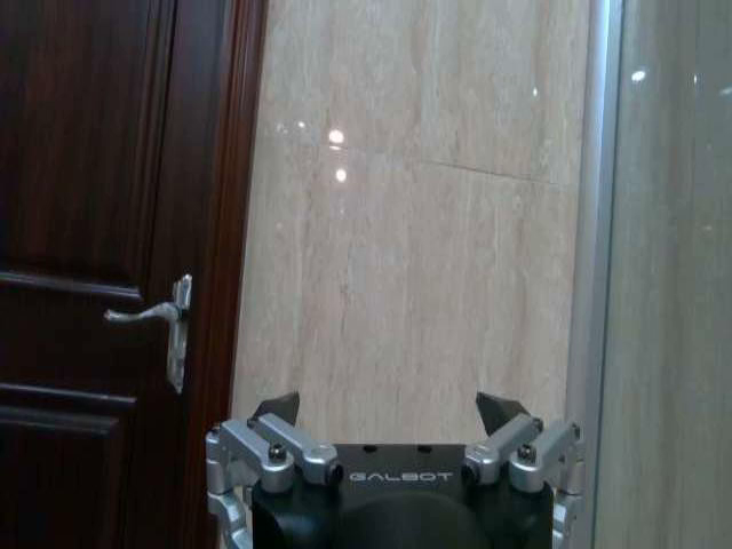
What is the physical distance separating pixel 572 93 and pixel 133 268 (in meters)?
0.783

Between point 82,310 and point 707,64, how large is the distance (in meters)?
1.100

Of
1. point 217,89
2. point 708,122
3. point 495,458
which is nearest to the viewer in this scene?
point 495,458

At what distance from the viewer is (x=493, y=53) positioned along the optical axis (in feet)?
1.967

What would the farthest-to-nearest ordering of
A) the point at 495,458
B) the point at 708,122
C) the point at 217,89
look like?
the point at 708,122 > the point at 217,89 > the point at 495,458

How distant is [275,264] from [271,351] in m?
0.099

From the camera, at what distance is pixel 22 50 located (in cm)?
63.9

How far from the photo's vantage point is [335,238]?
0.570 metres

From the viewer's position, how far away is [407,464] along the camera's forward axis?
13.1 centimetres

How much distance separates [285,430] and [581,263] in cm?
58.8

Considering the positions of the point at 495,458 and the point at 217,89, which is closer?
the point at 495,458

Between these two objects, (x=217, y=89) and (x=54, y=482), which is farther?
(x=54, y=482)

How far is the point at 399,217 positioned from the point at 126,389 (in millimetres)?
521

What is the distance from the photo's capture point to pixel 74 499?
2.056ft

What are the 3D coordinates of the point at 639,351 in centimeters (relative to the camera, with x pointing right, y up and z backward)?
(44.0, -8.6, -59.4)

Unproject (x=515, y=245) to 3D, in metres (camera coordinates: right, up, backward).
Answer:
(0.235, 0.044, -0.593)

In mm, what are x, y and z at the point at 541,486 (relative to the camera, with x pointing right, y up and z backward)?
(60, -53, -127)

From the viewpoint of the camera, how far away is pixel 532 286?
594 millimetres

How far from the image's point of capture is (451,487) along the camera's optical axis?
0.402 ft

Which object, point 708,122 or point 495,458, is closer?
point 495,458

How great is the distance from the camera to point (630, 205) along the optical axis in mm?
579

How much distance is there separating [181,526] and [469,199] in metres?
0.565

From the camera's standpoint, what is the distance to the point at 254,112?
1.788 ft
